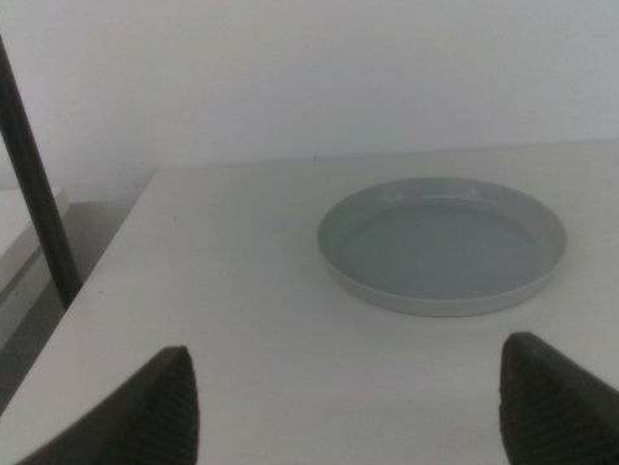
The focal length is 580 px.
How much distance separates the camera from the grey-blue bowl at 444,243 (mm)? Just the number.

457

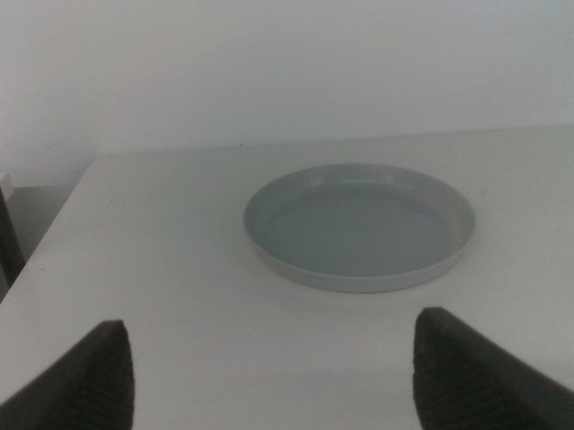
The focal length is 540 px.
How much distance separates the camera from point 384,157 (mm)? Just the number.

591

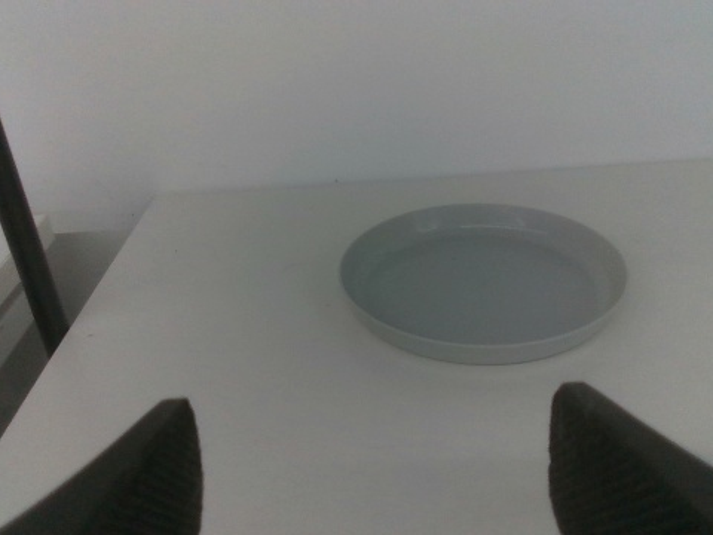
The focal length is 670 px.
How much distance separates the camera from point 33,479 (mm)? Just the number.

333

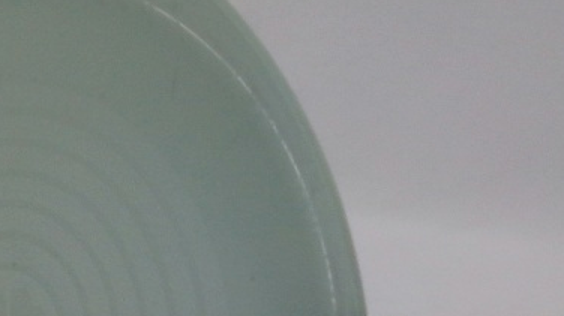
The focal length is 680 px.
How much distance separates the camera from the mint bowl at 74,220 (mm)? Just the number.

161

